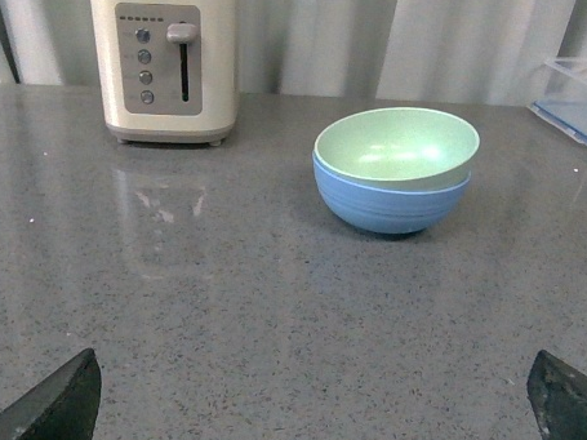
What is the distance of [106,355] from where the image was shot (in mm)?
297

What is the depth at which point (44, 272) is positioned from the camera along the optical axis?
1.199 ft

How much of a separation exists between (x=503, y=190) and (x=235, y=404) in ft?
1.32

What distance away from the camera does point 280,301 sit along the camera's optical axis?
0.36m

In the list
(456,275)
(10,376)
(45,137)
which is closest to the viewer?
(10,376)

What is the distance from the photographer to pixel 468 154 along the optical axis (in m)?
0.43

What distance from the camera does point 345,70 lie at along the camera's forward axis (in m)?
0.82

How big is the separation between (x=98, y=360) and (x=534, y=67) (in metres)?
0.77

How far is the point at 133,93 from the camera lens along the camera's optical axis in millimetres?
550

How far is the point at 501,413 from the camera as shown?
0.28 m

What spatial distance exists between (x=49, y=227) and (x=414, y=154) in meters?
0.34

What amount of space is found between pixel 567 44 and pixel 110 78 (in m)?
0.68

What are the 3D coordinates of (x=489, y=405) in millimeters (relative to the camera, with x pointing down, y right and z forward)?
(104, 110, 287)

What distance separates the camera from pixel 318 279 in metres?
0.38

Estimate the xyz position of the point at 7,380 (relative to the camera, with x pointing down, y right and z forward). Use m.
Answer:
(0.090, -0.162, 0.273)

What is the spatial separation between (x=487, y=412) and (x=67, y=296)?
0.28 meters

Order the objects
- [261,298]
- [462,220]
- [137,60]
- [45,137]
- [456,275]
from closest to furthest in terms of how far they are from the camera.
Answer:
[261,298] → [456,275] → [462,220] → [137,60] → [45,137]

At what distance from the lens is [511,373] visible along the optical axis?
1.022 feet

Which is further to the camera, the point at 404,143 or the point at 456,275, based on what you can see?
the point at 404,143

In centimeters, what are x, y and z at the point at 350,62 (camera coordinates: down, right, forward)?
(-24.1, 8.6, 82.0)

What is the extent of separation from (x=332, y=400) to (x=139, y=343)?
0.400 ft

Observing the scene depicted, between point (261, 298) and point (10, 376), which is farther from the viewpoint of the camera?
point (261, 298)

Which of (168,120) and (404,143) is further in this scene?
(168,120)
